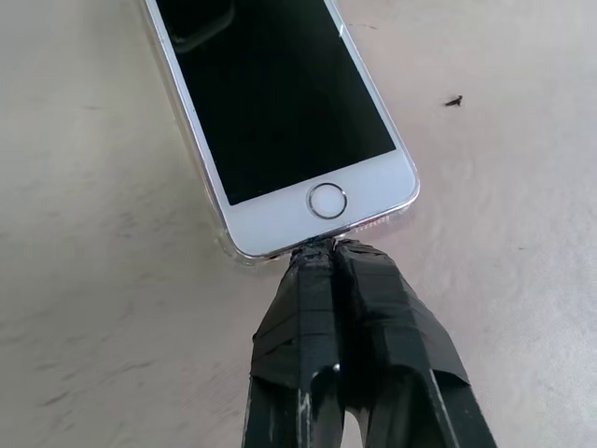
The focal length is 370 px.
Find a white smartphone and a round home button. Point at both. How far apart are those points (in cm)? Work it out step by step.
White smartphone: at (301, 154), depth ≈ 10.7 cm
Round home button: at (326, 198), depth ≈ 10.5 cm
Offset in the image plane ≈ 1.5 cm
Depth offset = 10.7 - 10.5 = 0.2 cm
Distance = sqrt(offset in the image plane^2 + depth offset^2) = sqrt(1.5^2 + 0.2^2) = 1.5 cm
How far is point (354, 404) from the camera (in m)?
0.066
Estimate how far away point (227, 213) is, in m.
0.102
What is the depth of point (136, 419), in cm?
9.8
